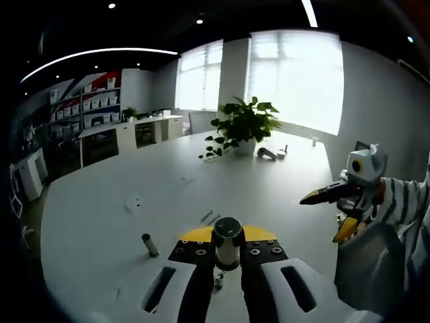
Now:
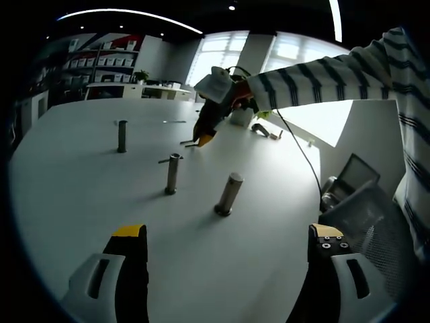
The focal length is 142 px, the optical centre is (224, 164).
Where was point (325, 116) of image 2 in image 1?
[320, 107]
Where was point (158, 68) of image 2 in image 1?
[144, 99]
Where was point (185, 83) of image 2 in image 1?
[175, 108]
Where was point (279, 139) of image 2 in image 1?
[286, 156]
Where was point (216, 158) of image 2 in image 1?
hidden
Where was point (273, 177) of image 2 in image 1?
[295, 226]
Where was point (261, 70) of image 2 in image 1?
[245, 77]
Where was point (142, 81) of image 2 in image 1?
[132, 118]
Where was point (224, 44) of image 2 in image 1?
[202, 58]
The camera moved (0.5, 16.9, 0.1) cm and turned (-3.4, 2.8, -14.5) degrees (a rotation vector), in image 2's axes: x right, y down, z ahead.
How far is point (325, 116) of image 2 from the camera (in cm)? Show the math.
Same point in image 1: (320, 107)
Lens distortion: too large to triangulate
Estimated depth: about 177.9 cm
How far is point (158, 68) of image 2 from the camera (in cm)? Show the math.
Same point in image 1: (144, 99)
Lens distortion: too large to triangulate
Estimated depth: about 396.1 cm
